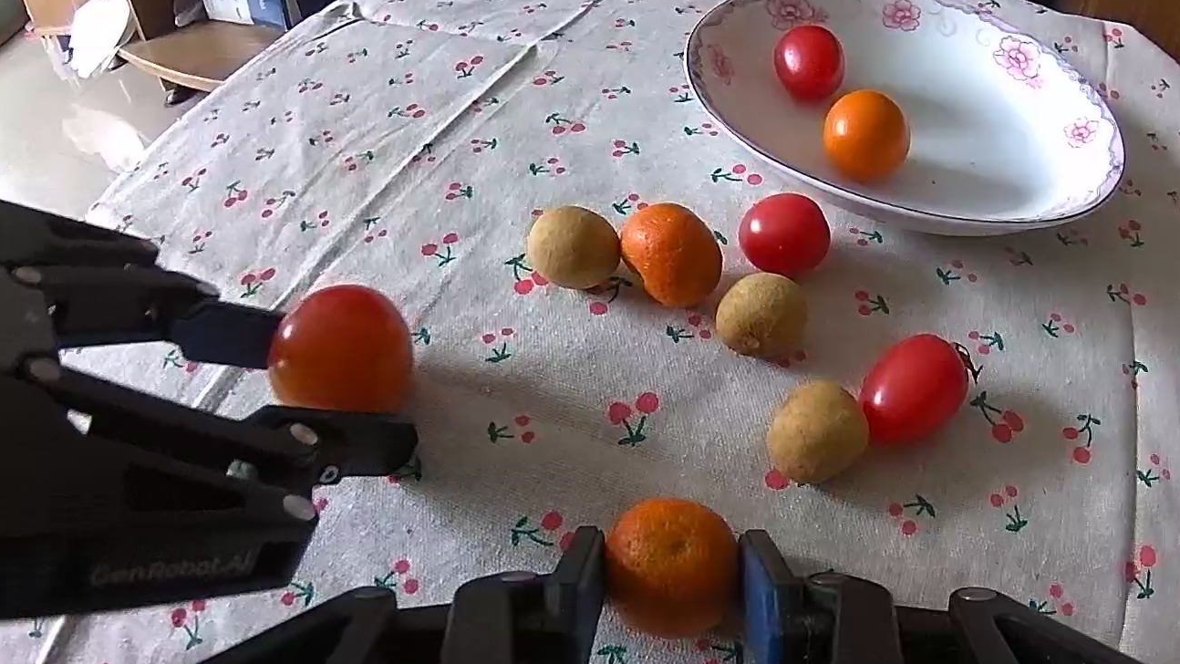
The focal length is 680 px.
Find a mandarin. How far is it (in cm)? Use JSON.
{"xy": [670, 563], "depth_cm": 12.6}
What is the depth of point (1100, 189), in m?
0.20
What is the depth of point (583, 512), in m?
0.17
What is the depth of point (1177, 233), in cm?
22.9
